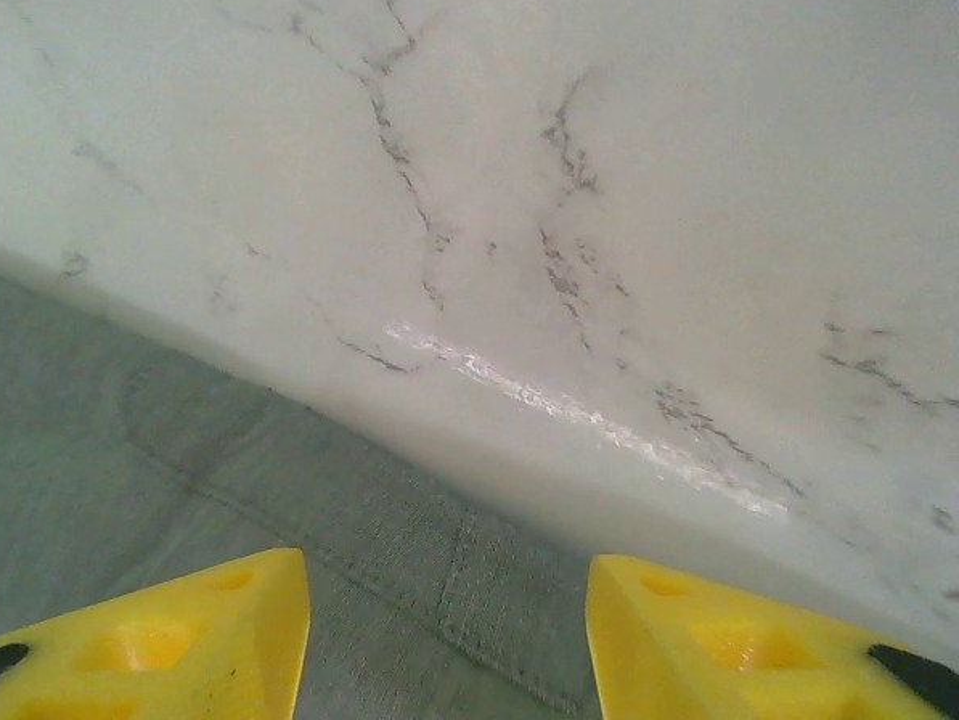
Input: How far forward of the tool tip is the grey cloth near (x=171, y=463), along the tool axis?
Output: Moving straight along its axis, the tool tip reaches the level of the grey cloth near (x=171, y=463) after 2.4 inches.
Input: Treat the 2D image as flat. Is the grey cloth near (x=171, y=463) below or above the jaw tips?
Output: The grey cloth near (x=171, y=463) appears above the jaw tips in the 2D image.
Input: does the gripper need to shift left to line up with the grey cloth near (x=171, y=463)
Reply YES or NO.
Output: YES
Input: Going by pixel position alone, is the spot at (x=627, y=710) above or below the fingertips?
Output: The spot at (x=627, y=710) appears below the fingertips in the picture.
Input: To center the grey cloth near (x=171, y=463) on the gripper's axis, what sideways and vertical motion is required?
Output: Aligning the claw with the grey cloth near (x=171, y=463) in the tool frame takes 2.8 inches to the left and 0.9 inches down.
